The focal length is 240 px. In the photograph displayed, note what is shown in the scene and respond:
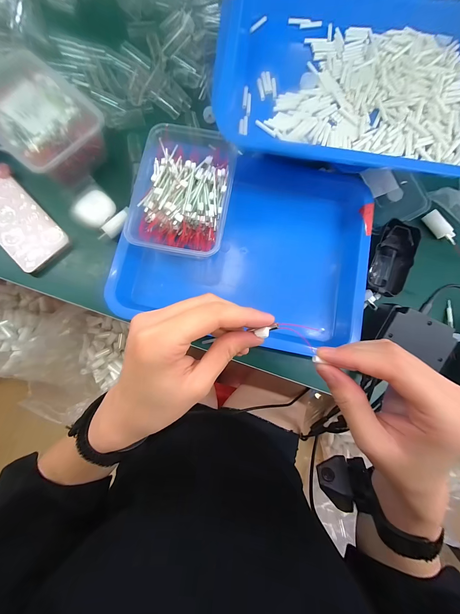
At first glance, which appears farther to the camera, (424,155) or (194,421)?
(194,421)

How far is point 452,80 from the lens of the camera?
0.29m

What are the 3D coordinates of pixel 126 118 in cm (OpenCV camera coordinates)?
(-16.6, -30.2, 37.8)

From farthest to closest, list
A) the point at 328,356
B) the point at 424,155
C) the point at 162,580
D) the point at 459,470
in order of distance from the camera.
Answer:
the point at 459,470 → the point at 162,580 → the point at 424,155 → the point at 328,356

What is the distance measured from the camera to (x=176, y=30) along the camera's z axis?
1.313 feet

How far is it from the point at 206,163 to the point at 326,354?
0.913 ft

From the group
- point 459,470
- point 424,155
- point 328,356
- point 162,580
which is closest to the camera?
point 328,356

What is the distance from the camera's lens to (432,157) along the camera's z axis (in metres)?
0.29

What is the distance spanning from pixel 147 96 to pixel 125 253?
0.870 feet

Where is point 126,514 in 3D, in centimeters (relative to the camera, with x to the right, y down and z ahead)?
(-14.6, 29.2, 33.2)

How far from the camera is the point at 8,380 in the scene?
1029mm

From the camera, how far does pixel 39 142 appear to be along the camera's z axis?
30.7 centimetres

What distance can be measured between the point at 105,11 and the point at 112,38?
0.07 m

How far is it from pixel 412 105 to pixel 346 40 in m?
0.13

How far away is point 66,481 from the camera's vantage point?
0.21 meters

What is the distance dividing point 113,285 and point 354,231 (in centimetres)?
33.6

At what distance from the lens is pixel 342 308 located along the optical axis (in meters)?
0.33

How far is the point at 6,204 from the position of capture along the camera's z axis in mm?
340

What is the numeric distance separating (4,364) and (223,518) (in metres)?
0.67

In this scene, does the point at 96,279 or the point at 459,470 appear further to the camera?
the point at 459,470

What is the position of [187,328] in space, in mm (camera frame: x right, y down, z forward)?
(-24, 12, 135)

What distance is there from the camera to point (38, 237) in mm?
333

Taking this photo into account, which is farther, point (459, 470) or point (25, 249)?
point (459, 470)
